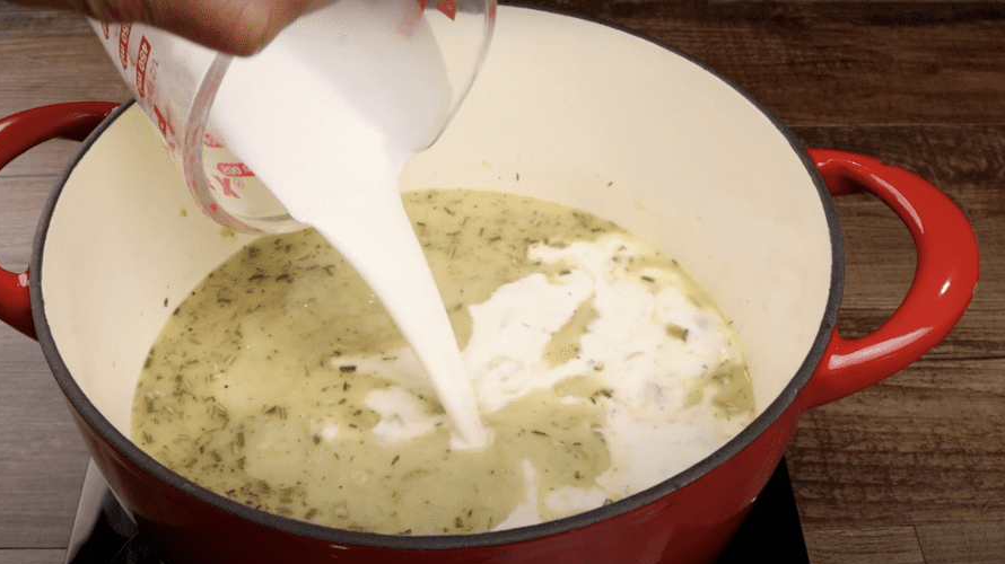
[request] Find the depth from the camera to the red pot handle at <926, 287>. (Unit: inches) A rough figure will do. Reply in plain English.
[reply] The z-distance from the camera to the red pot handle at <926, 287> is 20 in.
